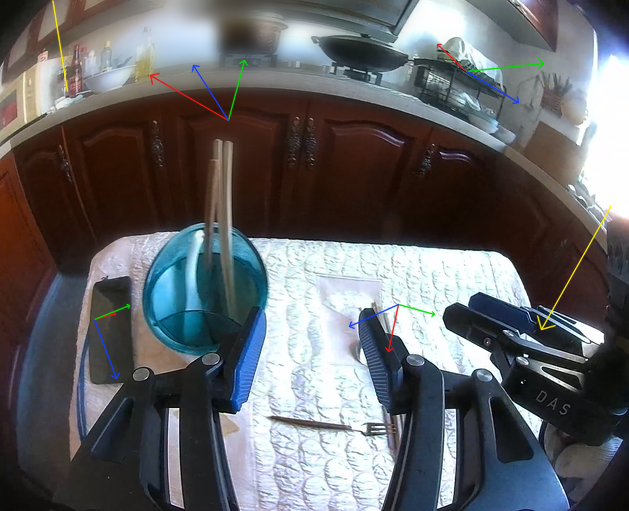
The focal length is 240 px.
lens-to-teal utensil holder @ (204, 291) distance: 24.0 centimetres.
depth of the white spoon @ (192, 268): 22.9 centimetres.
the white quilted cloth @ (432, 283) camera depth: 38.3 centimetres.
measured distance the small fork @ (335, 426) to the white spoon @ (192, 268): 23.6 centimetres.
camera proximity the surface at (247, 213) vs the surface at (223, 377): The surface at (223, 377).
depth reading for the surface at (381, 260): 37.6 centimetres.
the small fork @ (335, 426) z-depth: 22.9 centimetres.
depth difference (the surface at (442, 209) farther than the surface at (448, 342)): 53.7 centimetres.
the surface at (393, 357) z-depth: 8.1 centimetres.
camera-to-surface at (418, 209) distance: 84.7 centimetres.
